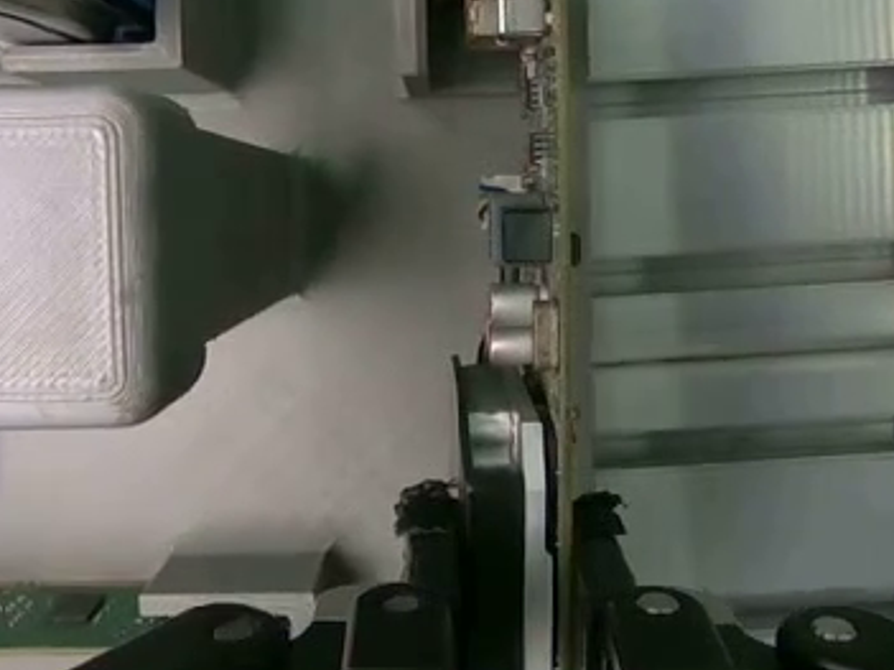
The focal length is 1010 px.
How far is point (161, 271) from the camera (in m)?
0.084
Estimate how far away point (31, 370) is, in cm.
8.1
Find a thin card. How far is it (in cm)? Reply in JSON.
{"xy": [525, 235], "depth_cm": 15.0}
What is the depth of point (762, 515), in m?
0.228
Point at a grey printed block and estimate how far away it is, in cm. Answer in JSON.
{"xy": [3, 261], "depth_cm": 8.0}
